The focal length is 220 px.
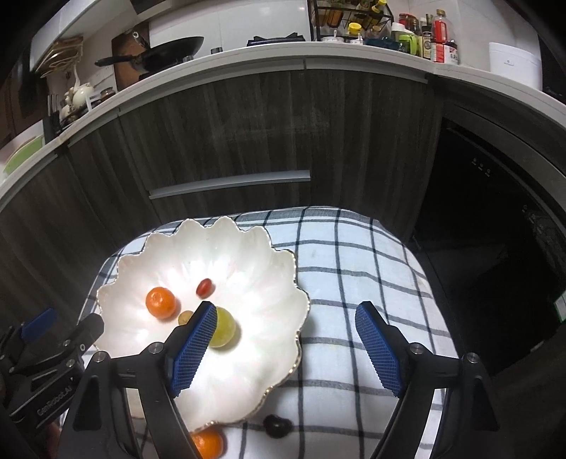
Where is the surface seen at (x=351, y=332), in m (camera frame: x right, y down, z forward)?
(0.077, 0.104, 0.235)

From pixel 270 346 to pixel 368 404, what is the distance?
12.7cm

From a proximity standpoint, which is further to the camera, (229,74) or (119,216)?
(119,216)

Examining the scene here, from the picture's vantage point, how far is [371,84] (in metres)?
0.43

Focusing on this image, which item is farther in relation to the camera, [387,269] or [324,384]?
[387,269]

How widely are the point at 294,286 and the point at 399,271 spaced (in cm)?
16.5

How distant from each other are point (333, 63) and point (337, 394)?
2.145ft

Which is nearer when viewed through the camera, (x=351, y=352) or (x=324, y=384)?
(x=324, y=384)

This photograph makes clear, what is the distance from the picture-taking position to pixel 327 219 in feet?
1.25

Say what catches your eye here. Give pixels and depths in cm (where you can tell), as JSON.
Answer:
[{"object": "black appliance", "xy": [495, 230]}, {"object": "orange mandarin", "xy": [160, 302], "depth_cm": 24.6}, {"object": "small brown fruit", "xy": [184, 317]}, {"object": "white scalloped bowl", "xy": [247, 371], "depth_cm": 20.8}, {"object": "dark fruit", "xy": [276, 425], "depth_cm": 15.4}, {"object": "green fruit", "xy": [224, 327], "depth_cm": 21.5}]

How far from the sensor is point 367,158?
59.3 centimetres

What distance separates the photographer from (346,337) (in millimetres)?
232

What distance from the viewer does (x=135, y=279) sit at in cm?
26.9

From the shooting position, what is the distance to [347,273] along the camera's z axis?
297 millimetres

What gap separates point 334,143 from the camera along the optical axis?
0.57 meters

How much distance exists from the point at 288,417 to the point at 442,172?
686 mm

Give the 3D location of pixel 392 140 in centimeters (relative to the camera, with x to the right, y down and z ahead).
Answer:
(31.6, -30.9, 54.1)

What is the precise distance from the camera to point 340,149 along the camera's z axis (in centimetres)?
58.0
